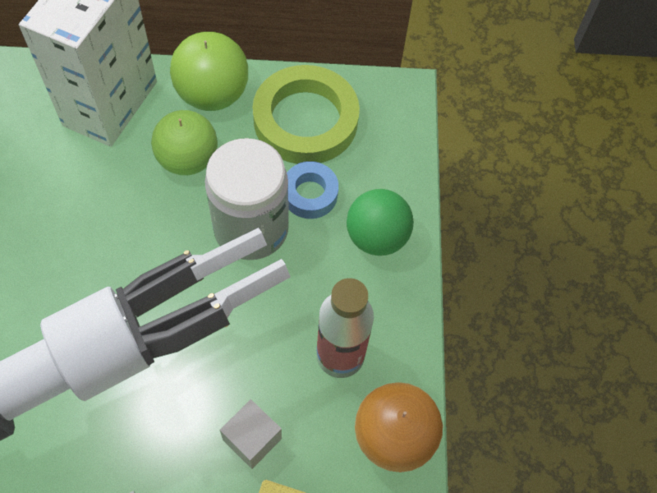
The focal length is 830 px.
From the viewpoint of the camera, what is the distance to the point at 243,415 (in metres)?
0.732

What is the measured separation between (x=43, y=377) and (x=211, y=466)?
0.186 metres

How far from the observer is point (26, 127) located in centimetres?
90.2

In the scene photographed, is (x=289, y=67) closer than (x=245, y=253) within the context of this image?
No

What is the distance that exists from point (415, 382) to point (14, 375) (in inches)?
14.15

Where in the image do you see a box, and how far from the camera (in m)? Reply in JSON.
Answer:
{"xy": [91, 62], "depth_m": 0.784}

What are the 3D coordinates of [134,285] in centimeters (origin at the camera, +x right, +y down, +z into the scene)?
(-16.3, 3.3, 69.8)

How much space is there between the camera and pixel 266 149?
76.5 centimetres

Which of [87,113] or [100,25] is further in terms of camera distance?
[87,113]

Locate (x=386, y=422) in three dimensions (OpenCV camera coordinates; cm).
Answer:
(4.9, 14.8, 70.2)

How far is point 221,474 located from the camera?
2.447 feet

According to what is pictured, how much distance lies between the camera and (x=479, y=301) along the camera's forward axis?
1625mm

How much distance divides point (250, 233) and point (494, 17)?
1.418 m

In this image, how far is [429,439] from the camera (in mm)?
705

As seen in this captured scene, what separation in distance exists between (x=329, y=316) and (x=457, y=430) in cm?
89.4

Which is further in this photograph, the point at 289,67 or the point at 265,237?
the point at 289,67

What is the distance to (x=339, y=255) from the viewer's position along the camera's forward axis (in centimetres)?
84.8

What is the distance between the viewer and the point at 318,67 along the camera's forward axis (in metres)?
0.923

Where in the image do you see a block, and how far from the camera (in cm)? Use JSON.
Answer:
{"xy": [251, 434], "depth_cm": 72.5}
